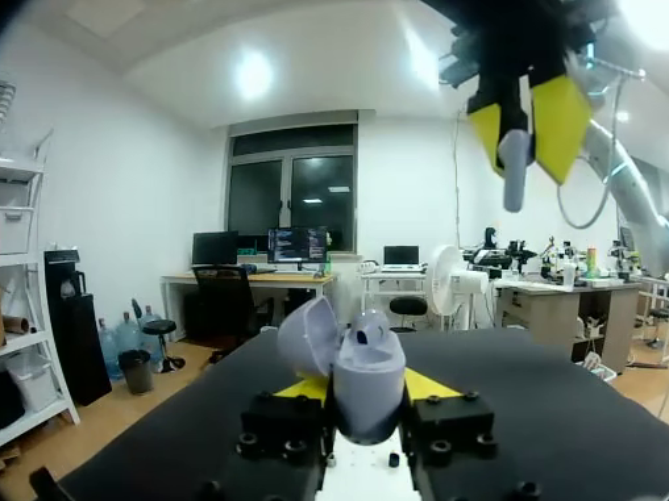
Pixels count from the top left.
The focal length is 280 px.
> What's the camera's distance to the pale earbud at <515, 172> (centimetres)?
8.1
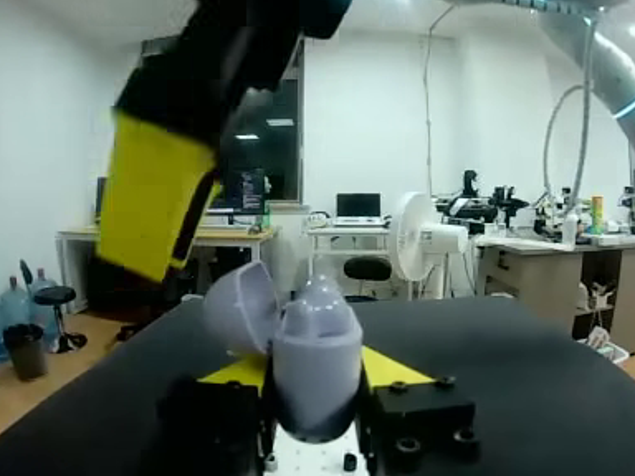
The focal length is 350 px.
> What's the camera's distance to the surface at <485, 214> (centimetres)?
162.8
